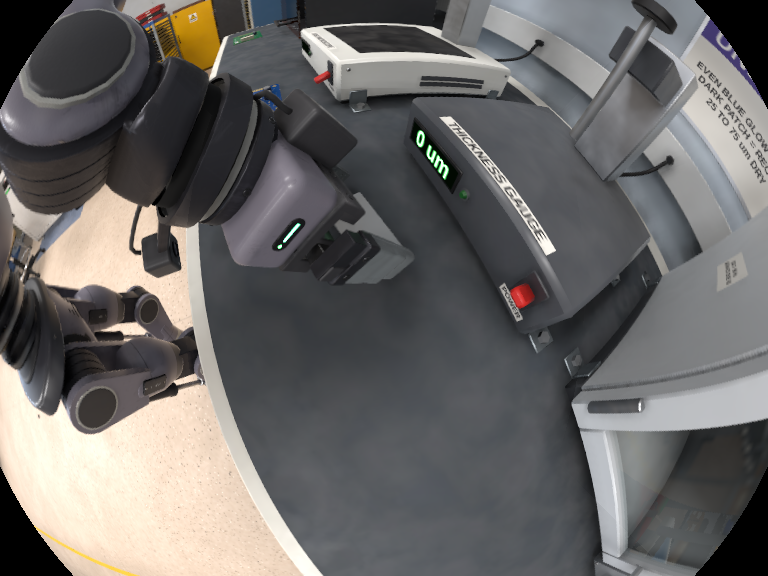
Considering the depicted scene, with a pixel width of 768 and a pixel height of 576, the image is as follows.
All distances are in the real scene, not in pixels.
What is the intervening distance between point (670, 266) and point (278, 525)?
768mm

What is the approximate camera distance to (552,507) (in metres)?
0.14

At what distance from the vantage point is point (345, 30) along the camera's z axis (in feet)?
0.98

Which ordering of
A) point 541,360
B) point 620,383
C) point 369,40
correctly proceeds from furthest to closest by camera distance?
point 369,40, point 541,360, point 620,383

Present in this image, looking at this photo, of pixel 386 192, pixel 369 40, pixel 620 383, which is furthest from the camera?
pixel 369 40

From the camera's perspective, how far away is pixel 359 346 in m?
0.19

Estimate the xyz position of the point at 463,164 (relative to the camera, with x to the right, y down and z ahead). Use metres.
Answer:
(0.064, -0.100, 0.183)

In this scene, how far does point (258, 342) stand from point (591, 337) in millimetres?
329

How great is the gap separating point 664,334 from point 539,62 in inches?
27.42

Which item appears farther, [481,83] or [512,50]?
[512,50]

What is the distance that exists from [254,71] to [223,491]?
1.47 m

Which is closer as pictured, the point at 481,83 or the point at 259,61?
the point at 481,83

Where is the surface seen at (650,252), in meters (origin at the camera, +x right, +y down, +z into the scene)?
(0.503, -0.067, 0.289)

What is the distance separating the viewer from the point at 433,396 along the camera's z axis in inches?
7.11

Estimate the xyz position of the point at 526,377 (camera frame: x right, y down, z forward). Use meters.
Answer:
(0.126, 0.079, 0.192)

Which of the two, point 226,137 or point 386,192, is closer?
point 226,137

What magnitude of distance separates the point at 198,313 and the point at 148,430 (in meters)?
1.34

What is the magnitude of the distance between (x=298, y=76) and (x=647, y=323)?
63.1 cm

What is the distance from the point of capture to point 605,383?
14.0cm

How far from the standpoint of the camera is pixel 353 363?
0.18 meters

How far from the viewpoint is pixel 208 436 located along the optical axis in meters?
0.80

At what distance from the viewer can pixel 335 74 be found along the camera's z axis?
0.25 m

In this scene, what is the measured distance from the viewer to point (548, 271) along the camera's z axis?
14.6cm
